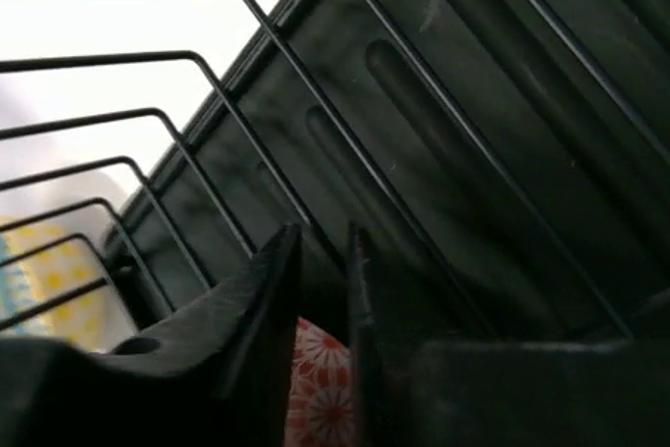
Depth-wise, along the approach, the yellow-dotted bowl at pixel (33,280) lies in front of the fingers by 3 inches.
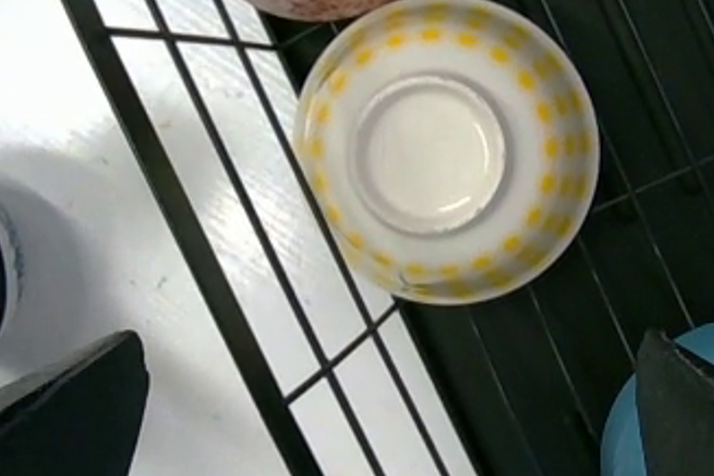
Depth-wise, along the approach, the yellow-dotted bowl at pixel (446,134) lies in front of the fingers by 5 inches.
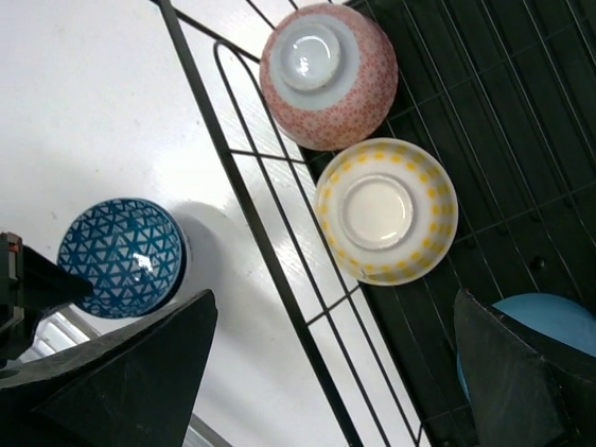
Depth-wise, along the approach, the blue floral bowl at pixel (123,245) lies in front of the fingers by 8 inches.
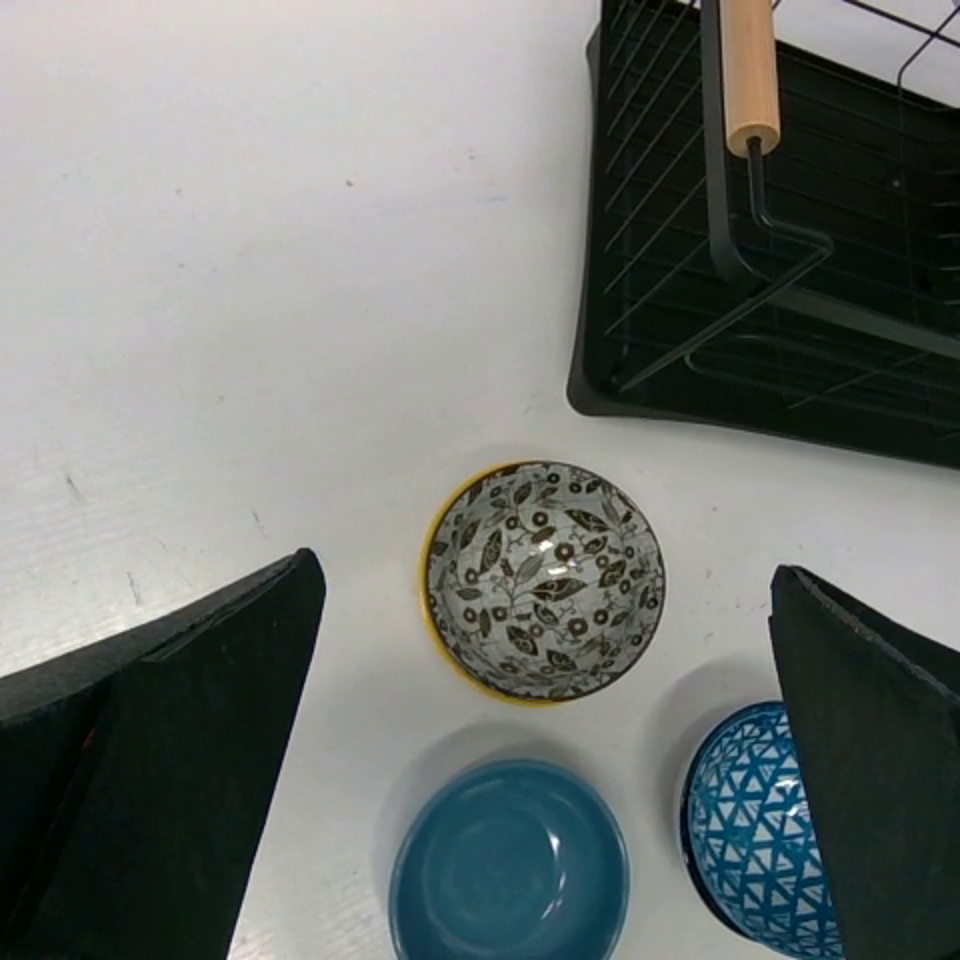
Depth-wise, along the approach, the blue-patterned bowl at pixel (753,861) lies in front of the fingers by 1 inch.
